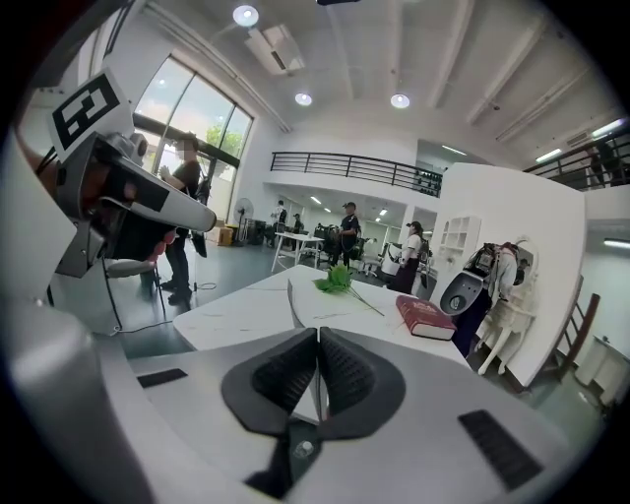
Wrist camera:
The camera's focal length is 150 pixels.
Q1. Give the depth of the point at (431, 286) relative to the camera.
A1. Close to 2.56 metres.

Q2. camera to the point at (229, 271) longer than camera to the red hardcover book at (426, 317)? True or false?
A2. true

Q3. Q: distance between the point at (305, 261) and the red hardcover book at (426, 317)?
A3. I get 3.56 metres.

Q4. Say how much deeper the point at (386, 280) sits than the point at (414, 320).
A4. Roughly 3.14 metres.

